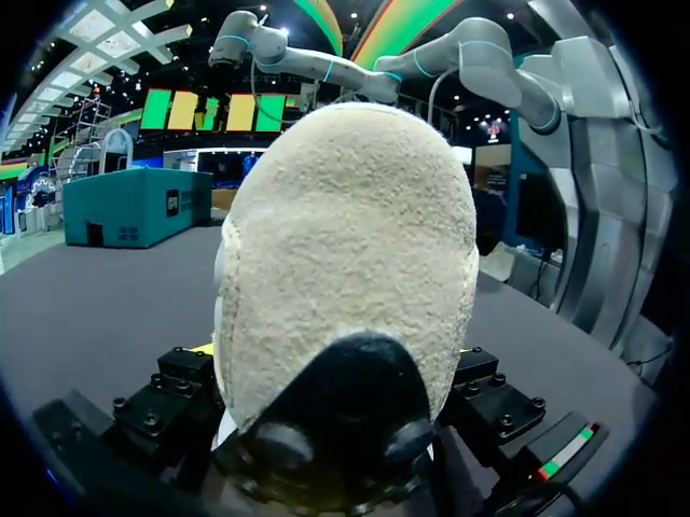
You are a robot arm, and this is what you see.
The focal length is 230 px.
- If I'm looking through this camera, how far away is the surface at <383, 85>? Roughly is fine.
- 55 centimetres or so.
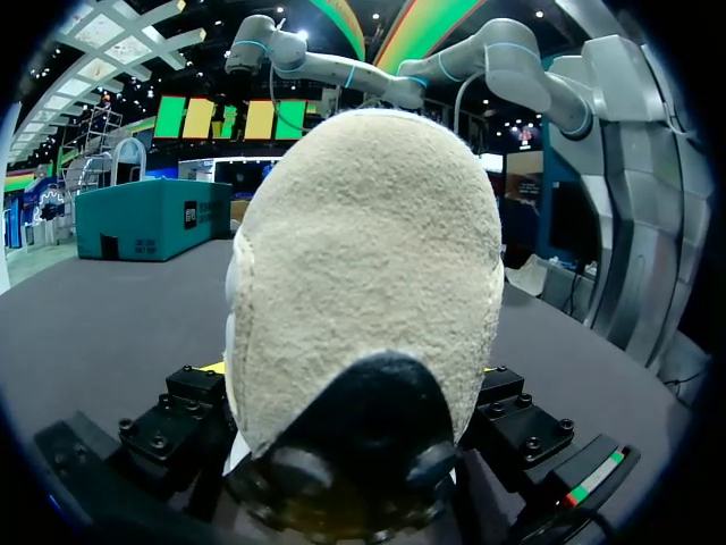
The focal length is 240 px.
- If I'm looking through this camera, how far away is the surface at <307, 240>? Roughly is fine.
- 5 centimetres or so.
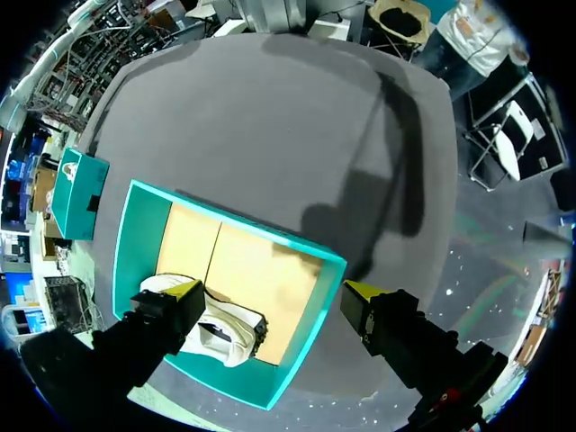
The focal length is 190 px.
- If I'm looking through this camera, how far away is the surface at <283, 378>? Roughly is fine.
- 21 centimetres or so.
